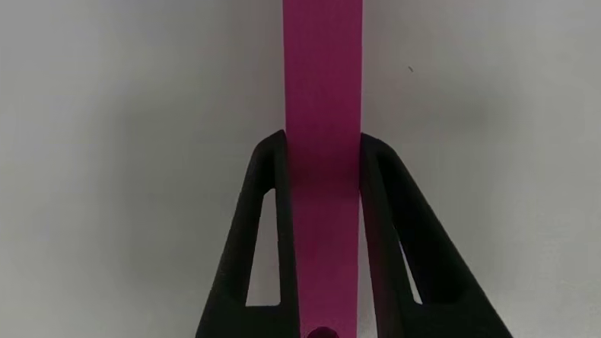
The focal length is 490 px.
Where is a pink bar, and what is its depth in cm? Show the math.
Location: (322, 52)
Opposite edges: (285, 133), (360, 133)
Size in the image = 360 − 285 = 75 px
Physical size ≈ 1.7 cm
Distance = focal length × physical size / size in the image = 490 × 1.7 / 75 = 11.1 cm
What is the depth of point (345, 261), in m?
0.121
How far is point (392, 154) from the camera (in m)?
0.111
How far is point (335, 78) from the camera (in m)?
0.108
